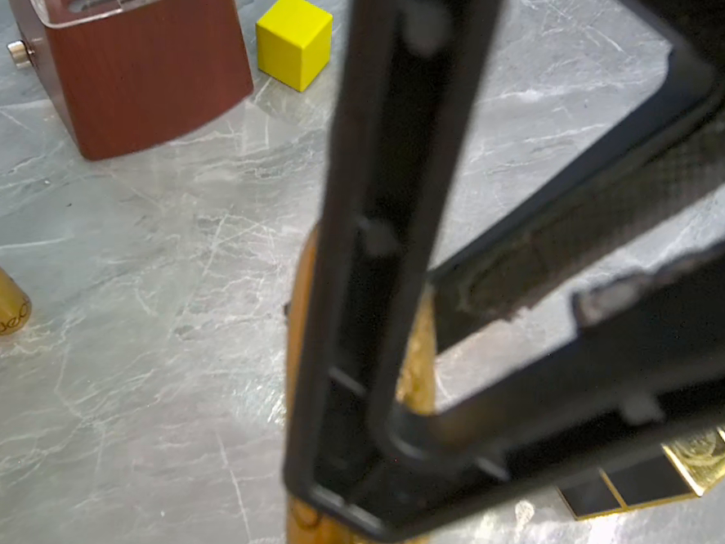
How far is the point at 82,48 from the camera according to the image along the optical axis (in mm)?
221

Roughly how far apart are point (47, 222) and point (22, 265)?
2.2 cm

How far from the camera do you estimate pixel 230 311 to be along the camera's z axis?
242 mm

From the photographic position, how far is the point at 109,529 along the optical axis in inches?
7.86

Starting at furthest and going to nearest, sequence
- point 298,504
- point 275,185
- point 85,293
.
1. point 275,185
2. point 85,293
3. point 298,504

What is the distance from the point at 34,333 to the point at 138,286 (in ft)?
0.142

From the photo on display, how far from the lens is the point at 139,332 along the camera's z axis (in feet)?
0.761

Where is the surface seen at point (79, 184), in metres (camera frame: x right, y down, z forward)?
(-0.133, -0.039, 0.258)

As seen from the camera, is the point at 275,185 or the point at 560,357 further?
the point at 275,185

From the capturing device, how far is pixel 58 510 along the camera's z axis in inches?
7.88

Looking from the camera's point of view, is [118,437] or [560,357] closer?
[560,357]

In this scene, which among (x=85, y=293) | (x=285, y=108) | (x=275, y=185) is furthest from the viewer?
(x=285, y=108)

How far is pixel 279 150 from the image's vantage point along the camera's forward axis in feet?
0.925

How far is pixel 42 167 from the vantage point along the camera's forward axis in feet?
0.851

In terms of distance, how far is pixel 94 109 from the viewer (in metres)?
0.243

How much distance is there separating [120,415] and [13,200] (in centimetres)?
11.0

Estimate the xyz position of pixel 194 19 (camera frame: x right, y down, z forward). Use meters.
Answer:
(-0.074, -0.104, 0.241)

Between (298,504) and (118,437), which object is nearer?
(298,504)

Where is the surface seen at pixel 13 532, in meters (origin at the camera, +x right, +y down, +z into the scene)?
(-0.124, 0.087, 0.195)

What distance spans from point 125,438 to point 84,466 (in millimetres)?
16

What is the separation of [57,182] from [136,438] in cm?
12.2

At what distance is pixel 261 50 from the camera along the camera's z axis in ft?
0.950

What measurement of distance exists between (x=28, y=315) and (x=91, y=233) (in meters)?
0.042
